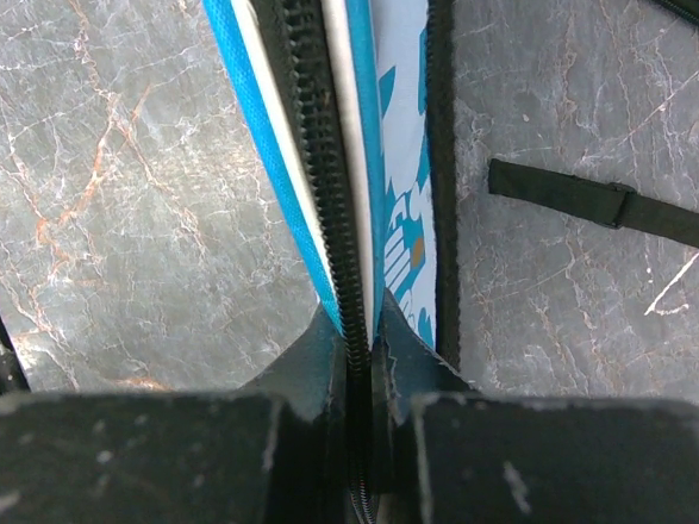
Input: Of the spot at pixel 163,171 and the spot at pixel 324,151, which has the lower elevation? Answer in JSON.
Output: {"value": "spot at pixel 163,171"}
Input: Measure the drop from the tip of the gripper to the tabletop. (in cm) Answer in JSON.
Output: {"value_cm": 12.6}
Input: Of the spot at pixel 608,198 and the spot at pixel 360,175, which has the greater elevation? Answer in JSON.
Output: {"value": "spot at pixel 360,175"}
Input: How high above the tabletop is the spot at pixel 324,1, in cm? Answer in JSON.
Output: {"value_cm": 19.2}
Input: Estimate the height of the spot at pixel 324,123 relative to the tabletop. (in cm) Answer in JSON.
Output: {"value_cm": 18.9}
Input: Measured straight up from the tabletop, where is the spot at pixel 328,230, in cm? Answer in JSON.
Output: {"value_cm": 18.5}
